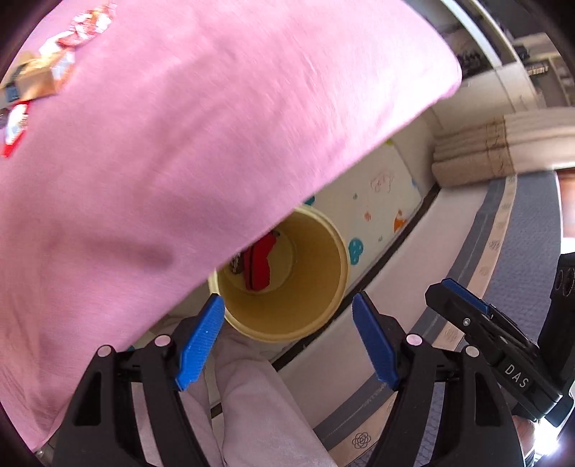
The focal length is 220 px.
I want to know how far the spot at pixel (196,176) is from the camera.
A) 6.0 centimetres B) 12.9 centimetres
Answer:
B
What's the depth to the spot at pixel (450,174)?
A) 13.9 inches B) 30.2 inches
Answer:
B
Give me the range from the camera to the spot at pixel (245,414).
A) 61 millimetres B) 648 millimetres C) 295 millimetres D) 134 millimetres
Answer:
C
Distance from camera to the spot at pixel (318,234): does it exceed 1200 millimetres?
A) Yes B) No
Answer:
B
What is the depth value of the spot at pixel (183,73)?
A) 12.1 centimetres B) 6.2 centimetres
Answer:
A
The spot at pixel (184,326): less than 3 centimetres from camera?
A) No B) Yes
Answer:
A
